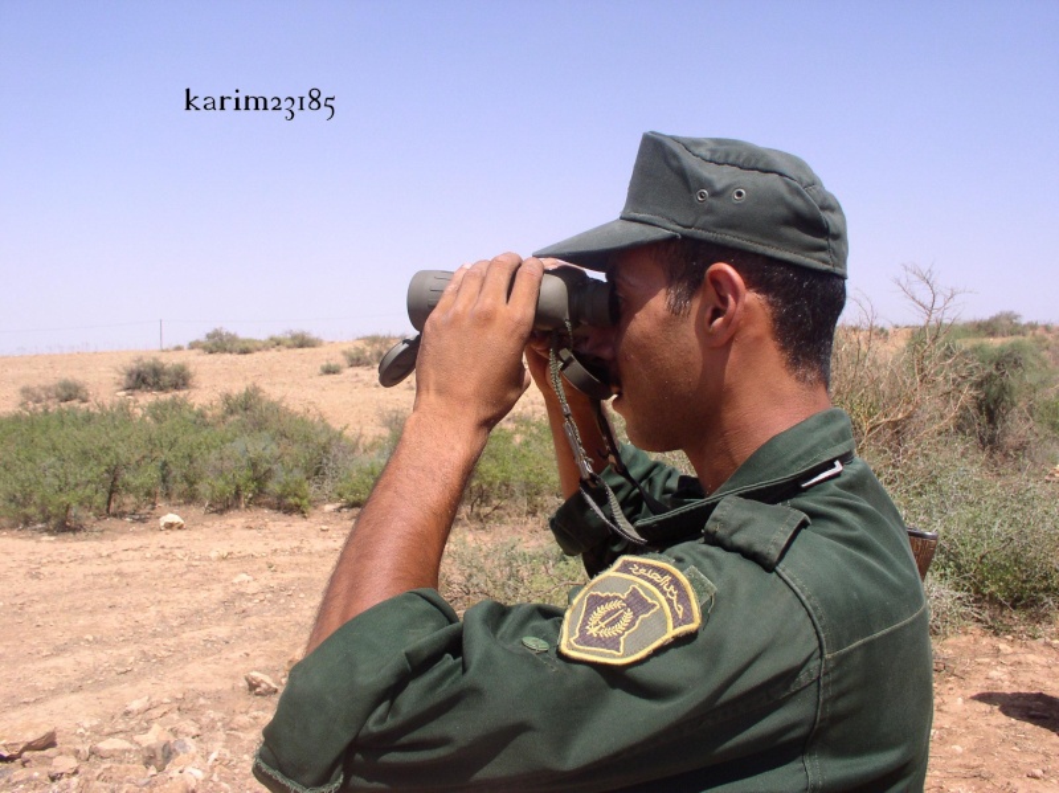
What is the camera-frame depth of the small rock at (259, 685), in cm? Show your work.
Edge pixels: (244, 676), (278, 691)
Real size parallel to the image plane: about 16.2 cm
Apparent size = sqrt((278 - 244)^2 + (691 - 676)^2) = 37 px
Focal length: about 930 px
Depth = focal length * real size / apparent size = 930 * 16.2 / 37 = 407.2 cm
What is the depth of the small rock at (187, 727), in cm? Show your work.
Edge pixels: (169, 728), (201, 732)
Real size parallel to the image plane: about 12.4 cm
Apparent size = sqrt((201 - 169)^2 + (732 - 728)^2) = 32 px
Depth = focal length * real size / apparent size = 930 * 12.4 / 32 = 360.4 cm
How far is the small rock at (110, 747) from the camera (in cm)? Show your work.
Edge pixels: (89, 748), (136, 747)
Real size parallel to the image plane: about 17.0 cm
Apparent size = sqrt((136 - 89)^2 + (748 - 747)^2) = 47 px
Depth = focal length * real size / apparent size = 930 * 17.0 / 47 = 336.4 cm
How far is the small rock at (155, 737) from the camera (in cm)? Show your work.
Edge pixels: (137, 744), (167, 729)
Real size parallel to the image plane: about 12.5 cm
Apparent size = sqrt((167 - 137)^2 + (744 - 729)^2) = 34 px
Depth = focal length * real size / apparent size = 930 * 12.5 / 34 = 341.9 cm
